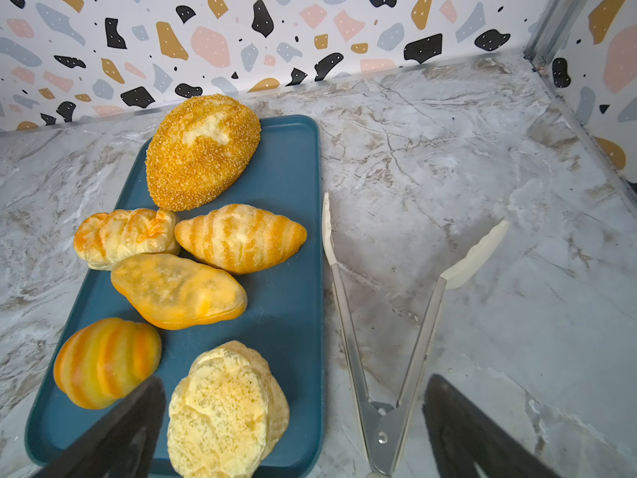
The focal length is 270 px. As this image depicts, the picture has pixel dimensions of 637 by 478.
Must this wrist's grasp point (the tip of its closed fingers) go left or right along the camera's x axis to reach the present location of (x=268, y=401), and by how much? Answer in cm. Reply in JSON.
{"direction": "left", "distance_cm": 2.4}

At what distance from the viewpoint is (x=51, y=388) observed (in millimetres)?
237

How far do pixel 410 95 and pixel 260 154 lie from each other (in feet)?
0.745

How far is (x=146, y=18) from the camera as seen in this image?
0.372 metres

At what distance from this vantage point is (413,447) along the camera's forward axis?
0.208m

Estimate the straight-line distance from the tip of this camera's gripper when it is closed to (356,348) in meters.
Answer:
0.122

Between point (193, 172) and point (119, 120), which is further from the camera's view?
point (119, 120)

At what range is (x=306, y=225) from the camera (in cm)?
30.0

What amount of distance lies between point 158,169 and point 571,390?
0.397 meters

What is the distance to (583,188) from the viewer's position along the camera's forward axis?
29.9 centimetres

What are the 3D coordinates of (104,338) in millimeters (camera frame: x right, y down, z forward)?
(-182, 79, 211)

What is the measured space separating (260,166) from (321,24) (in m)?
0.230

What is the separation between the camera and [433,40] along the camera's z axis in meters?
0.427

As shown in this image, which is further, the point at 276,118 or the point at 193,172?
the point at 276,118

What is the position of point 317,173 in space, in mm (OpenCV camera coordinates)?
(-3, -76, 334)

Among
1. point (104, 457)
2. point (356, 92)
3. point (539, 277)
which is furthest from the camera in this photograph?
point (356, 92)

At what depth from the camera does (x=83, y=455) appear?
56mm

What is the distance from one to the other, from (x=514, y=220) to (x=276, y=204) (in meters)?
0.248

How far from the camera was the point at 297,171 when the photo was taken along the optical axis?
0.339 m

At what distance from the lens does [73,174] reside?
38.9cm

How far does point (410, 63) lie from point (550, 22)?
0.585 ft

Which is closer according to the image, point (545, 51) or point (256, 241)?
point (256, 241)

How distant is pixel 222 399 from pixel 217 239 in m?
0.127

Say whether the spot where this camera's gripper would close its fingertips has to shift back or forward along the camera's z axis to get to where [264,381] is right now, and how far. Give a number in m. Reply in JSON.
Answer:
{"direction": "forward", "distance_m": 0.089}

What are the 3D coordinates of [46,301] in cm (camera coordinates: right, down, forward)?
(-32.3, 6.9, 28.9)

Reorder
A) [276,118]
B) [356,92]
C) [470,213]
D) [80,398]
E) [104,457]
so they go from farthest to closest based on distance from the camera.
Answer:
[356,92]
[276,118]
[470,213]
[80,398]
[104,457]

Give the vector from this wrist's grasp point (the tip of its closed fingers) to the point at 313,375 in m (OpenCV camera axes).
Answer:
(0.005, 0.059, 0.136)
